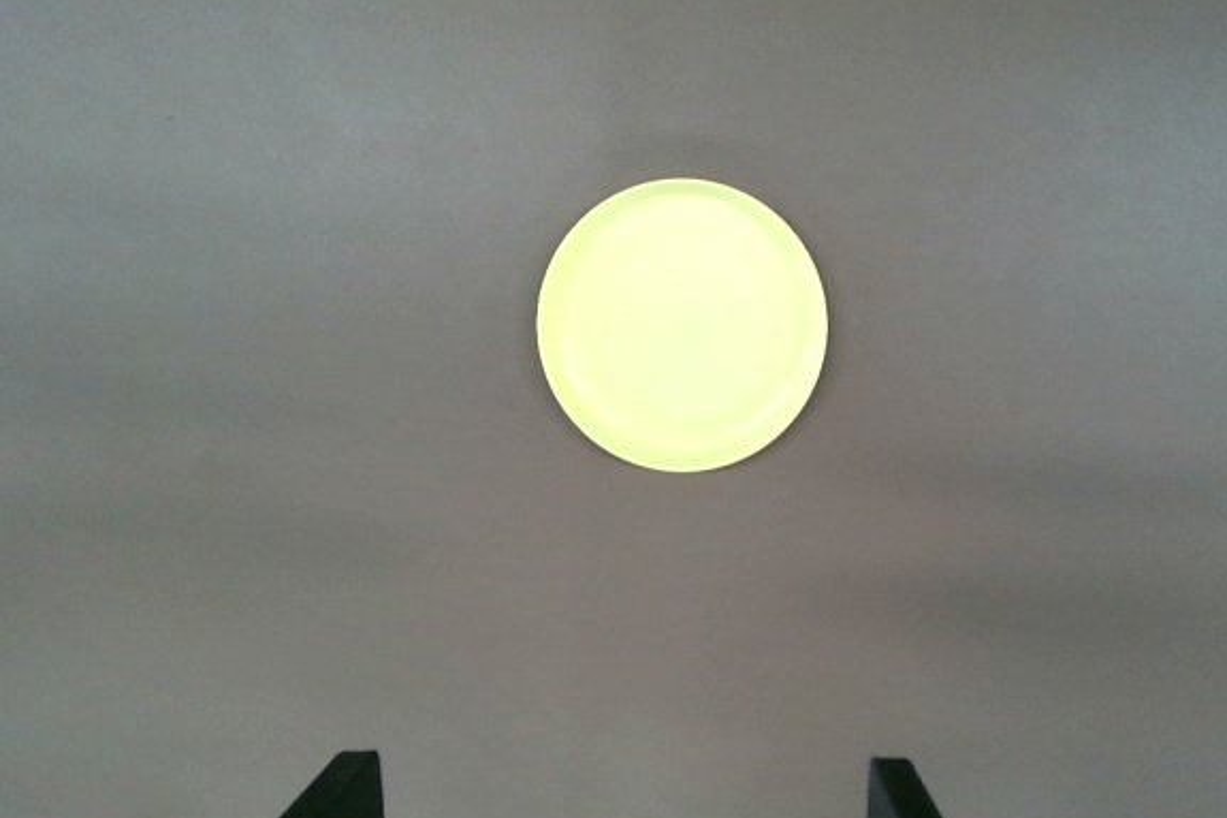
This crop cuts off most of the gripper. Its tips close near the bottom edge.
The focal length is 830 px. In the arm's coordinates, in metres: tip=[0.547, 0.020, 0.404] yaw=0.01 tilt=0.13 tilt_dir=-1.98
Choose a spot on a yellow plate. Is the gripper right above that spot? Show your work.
Yellow plate: at (679, 325)
Going straight down, the gripper lands at: (698, 425)
Gap right in the picture ~ -0.011 m
Gap up in the picture ~ 0.066 m
Picture right, in the arm's axes = (cos(yaw), sin(yaw)) = (cos(0.01), sin(0.01)) = (1.000, 0.010)
Picture up, in the arm's axes = (-sin(yaw), cos(yaw)) = (-0.010, 1.000)
Move = gap right * picture right + gap up * picture up = -0.011 * (1.000, 0.010) + 0.066 * (-0.010, 1.000) = (-0.012, 0.066) m
Goal = tip + move = (0.547, 0.020) + (-0.012, 0.066) = (0.535, 0.086) m
Length of the move = sqrt((-0.012)**2 + 0.066**2) = 0.067 m
Lined up (within 0.02 m)? 0.067 >= 0.02, so no
